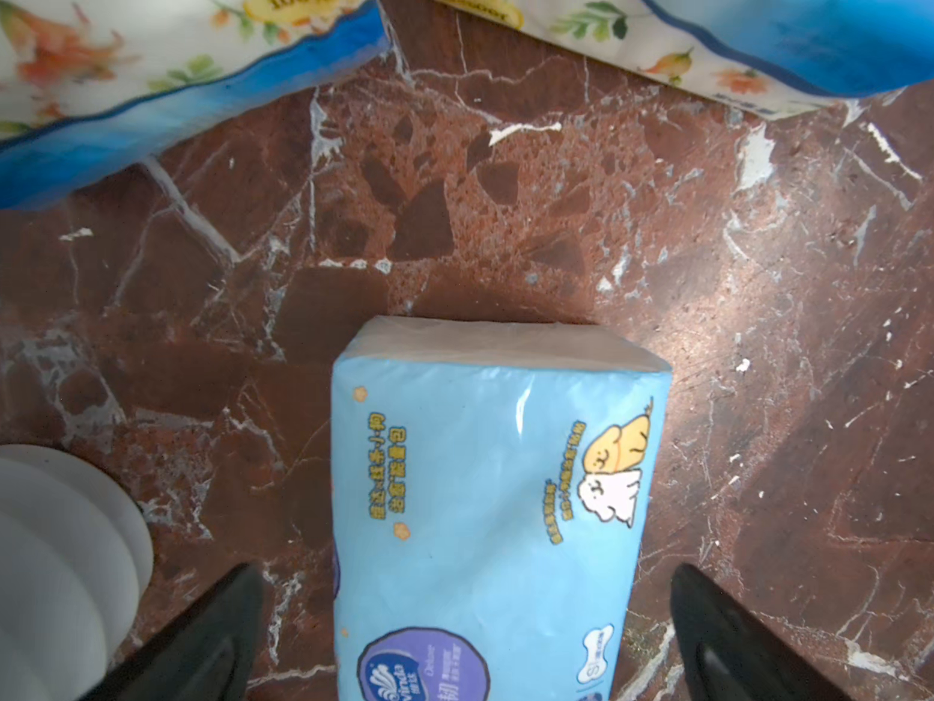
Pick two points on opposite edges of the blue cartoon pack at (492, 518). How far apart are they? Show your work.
Actual size ≈ 9.2 cm
Edge pixels: (333, 518), (645, 518)
Size in the image = 645 - 333 = 312 px
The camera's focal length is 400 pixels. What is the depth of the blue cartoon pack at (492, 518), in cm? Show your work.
Depth = focal length · actual size / size in the image = 400 · 9.2 / 312 = 11.8 cm
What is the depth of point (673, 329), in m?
0.171
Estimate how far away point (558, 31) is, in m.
0.127
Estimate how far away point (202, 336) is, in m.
0.161
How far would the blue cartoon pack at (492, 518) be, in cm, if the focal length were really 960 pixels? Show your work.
Depth = focal length · actual size / size in the image = 960 · 9.2 / 312 = 28.3 cm
